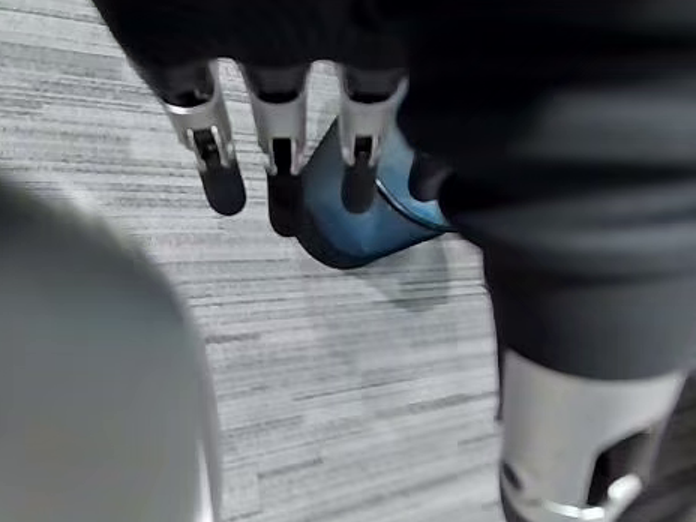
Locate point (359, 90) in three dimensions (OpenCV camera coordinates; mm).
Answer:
(3, -47, 133)

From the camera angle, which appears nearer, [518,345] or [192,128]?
[518,345]

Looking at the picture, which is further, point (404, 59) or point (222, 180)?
point (222, 180)

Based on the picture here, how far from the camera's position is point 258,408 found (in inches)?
23.26

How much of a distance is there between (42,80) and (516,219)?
0.692 m

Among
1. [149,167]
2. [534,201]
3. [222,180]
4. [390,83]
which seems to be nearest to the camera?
[534,201]

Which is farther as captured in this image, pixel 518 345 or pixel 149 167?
pixel 149 167

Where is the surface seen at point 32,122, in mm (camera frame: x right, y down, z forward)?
(-382, -167, 557)

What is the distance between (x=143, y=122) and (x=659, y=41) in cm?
67.2

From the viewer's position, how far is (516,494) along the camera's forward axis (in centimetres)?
7.5

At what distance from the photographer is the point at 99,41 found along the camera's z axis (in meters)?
0.624

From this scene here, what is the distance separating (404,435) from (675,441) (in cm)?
65.9

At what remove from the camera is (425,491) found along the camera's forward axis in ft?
2.223

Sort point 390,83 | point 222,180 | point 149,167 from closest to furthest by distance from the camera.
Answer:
1. point 390,83
2. point 222,180
3. point 149,167

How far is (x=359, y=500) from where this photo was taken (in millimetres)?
625

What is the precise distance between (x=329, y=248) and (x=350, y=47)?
0.586 meters

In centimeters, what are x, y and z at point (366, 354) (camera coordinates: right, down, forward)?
(3.0, 14.4, 69.2)

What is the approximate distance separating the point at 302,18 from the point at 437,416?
72.9 centimetres

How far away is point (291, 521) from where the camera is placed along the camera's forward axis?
57.2cm

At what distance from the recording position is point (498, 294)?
65mm

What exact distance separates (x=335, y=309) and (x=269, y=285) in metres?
0.109

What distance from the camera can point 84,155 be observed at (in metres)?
0.573

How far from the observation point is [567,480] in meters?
0.068
